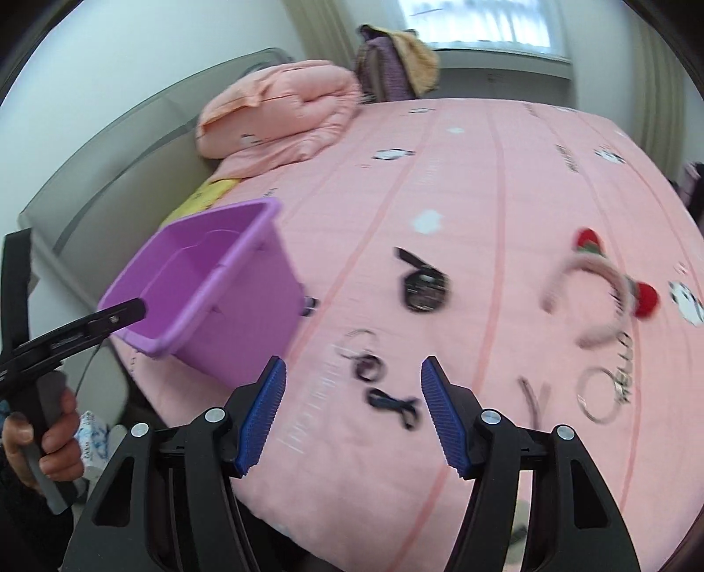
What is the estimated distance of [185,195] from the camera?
1047 millimetres

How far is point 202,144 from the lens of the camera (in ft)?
3.21

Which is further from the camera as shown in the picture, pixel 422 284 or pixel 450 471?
pixel 422 284

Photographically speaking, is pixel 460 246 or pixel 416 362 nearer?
pixel 416 362

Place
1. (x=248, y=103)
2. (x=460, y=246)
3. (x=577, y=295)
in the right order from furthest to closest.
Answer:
(x=248, y=103)
(x=460, y=246)
(x=577, y=295)

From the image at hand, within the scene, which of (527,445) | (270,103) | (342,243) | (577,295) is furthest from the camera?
(270,103)

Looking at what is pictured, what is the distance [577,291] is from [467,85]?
275.2 cm

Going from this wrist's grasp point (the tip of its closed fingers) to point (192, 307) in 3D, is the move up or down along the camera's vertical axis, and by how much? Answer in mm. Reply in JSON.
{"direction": "up", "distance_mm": 30}

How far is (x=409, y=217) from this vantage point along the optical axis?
20.55 inches

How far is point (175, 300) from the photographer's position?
50.3 cm

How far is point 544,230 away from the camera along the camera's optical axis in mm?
395

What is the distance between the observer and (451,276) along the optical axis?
1.311 feet

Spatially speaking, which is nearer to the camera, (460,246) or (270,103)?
(460,246)

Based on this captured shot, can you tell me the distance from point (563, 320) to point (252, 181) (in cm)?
112.7

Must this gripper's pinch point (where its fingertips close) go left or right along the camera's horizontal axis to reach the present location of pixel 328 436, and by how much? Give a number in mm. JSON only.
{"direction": "left", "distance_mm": 31}

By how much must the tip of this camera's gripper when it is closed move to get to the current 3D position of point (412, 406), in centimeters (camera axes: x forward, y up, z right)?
(16.0, -8.5, 6.7)

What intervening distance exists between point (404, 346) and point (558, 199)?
477mm

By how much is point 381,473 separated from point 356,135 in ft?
3.79

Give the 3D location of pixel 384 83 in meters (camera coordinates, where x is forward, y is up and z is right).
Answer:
(1.245, 1.319, 0.187)

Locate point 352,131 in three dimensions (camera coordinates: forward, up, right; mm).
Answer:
(1053, 765, -4)

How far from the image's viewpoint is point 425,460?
248 mm

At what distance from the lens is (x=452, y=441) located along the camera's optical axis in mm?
76

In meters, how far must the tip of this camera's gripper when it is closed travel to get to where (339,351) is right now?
0.25

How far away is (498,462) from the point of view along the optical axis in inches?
2.20

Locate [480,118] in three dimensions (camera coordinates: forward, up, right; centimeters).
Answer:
(82.8, 74.1, 51.6)

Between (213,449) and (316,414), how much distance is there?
27.8 cm

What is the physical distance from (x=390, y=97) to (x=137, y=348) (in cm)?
176.9
